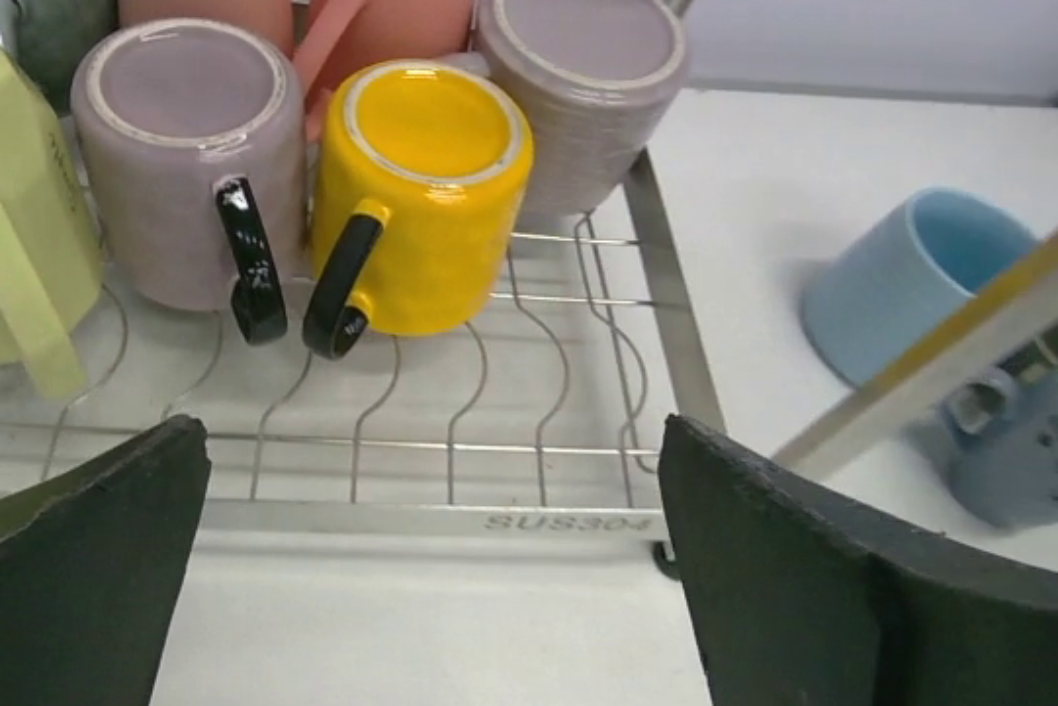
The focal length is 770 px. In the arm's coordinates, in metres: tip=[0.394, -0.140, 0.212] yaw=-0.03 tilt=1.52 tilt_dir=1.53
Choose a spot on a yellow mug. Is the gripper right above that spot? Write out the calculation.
Yellow mug: pixel (427, 147)
Where the gripper would land: (329, 672)
Gap right in the picture ≈ 0.007 m
Gap up in the picture ≈ 0.156 m
Picture right, in the arm's axes = (cos(yaw), sin(yaw)) = (cos(-0.03), sin(-0.03)) = (1.000, -0.030)
Picture up, in the arm's axes = (-sin(yaw), cos(yaw)) = (0.030, 1.000)
Move = gap right × picture right + gap up × picture up = 0.007 × (1.000, -0.030) + 0.156 × (0.030, 1.000) = (0.012, 0.156) m
New position = tip + move = (0.394, -0.140) + (0.012, 0.156) = (0.406, 0.016) m
Distance to move = √(0.012² + 0.156²) = 0.156 m
Lined up (within 0.02 m)? 0.156 ≥ 0.02, so no
